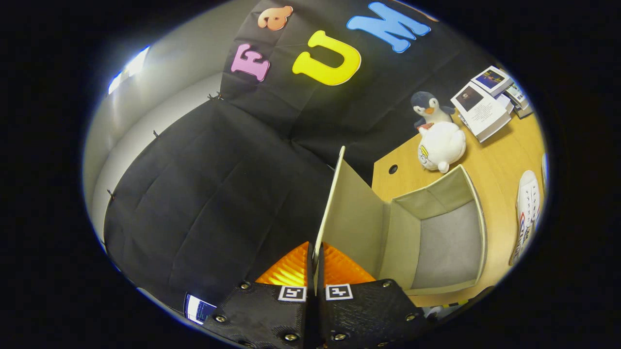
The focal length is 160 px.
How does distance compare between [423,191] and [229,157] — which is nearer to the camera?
[423,191]

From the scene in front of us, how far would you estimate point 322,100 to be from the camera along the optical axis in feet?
2.493

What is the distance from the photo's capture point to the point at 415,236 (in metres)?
0.316

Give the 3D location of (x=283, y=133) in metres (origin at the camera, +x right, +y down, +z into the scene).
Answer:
(-0.220, -0.373, 1.040)

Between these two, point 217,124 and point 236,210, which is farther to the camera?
point 217,124

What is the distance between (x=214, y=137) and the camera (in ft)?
2.680

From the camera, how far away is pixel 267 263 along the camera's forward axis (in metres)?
0.688

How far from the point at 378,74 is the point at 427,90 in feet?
0.822

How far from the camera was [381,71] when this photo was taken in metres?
0.514

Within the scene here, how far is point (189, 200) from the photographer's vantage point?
634mm

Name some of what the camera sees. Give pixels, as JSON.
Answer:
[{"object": "box", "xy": [449, 243]}, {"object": "counter", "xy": [499, 160]}, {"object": "lid", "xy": [347, 213]}]

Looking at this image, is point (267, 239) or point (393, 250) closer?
point (393, 250)

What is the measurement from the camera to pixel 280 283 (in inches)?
3.02

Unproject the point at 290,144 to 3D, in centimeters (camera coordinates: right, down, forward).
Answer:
(-16.0, -27.5, 102.8)

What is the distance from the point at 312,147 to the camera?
106.0 cm

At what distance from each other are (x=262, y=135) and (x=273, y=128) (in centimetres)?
11.5

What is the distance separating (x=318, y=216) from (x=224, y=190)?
0.561m

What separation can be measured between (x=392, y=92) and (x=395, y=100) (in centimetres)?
4.8
